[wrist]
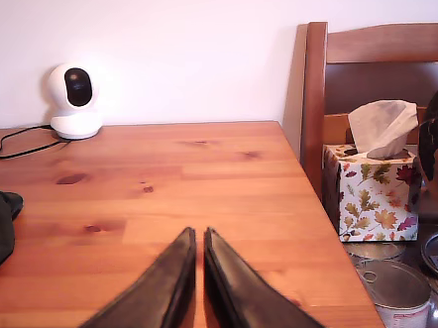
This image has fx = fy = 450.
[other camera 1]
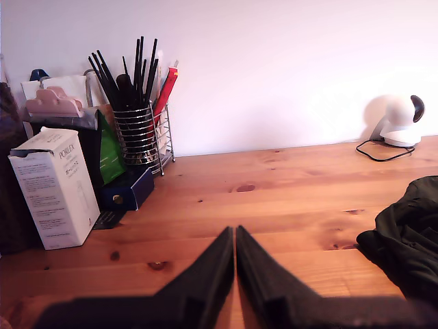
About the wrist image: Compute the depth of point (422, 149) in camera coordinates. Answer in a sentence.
The camera is 61.3 centimeters from point (422, 149).
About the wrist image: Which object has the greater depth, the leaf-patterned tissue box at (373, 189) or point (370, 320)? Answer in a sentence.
That's the leaf-patterned tissue box at (373, 189).
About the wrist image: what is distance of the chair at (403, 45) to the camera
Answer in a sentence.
It's about 75.6 centimeters away.
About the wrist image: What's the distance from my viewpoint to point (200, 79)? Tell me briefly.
Depth: 77.3 centimeters.
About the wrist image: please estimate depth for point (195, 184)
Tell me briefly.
Maybe 58.4 centimeters.
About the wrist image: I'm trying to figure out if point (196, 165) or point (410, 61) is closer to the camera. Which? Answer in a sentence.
Point (196, 165) is in front.
